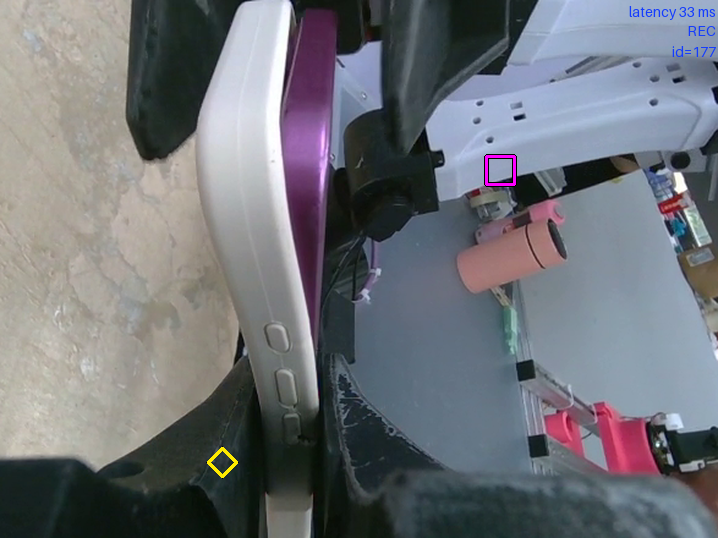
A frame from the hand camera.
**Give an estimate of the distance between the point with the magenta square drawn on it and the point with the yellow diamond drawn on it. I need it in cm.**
It comes to 36.2 cm.

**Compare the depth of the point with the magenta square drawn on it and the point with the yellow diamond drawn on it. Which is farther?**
Looks like the point with the magenta square drawn on it.

